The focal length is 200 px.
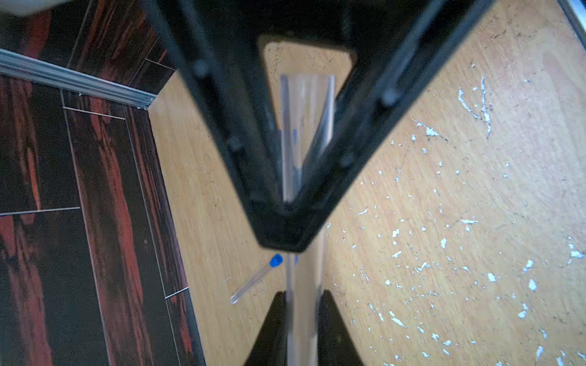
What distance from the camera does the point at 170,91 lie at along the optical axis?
0.480 m

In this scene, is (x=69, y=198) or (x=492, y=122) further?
(x=69, y=198)

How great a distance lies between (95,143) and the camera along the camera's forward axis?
47.8 centimetres

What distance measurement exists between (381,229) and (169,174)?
1.582 feet

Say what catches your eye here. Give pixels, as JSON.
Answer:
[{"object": "clear test tube", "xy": [304, 319]}]

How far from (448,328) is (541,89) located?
243 mm

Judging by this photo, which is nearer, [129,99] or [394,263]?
[394,263]

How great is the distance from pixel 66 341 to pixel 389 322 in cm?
51.6

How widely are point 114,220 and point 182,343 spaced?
30.1 cm

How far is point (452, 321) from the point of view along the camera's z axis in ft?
0.742

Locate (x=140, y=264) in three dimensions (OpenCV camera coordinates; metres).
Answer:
(-0.360, 0.168, 0.461)

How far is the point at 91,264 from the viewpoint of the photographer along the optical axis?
0.399 m

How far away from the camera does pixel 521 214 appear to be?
198 mm

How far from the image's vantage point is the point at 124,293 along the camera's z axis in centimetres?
42.2

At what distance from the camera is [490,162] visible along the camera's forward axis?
0.208 m

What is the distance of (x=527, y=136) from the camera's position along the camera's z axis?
19.5 cm

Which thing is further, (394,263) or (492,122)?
(394,263)

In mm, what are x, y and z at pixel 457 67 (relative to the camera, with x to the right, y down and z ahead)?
(168, -119, 220)
